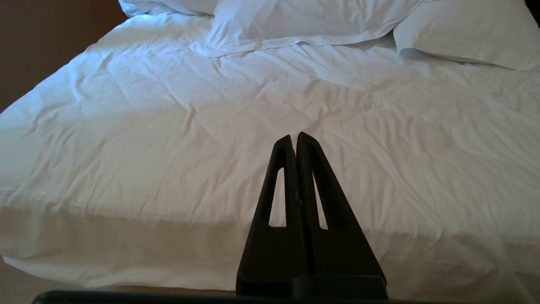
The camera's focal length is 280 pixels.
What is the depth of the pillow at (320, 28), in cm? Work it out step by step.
Actual size ≈ 62.2 cm
Endpoints: (211, 28), (392, 28)
Apparent size = 392 − 211 = 181 px
Distance from the camera = focal length × actual size ÷ apparent size = 280 × 62.2 ÷ 181 = 96.2 cm
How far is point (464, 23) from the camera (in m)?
0.79
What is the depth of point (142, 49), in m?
0.95
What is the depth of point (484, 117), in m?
0.64
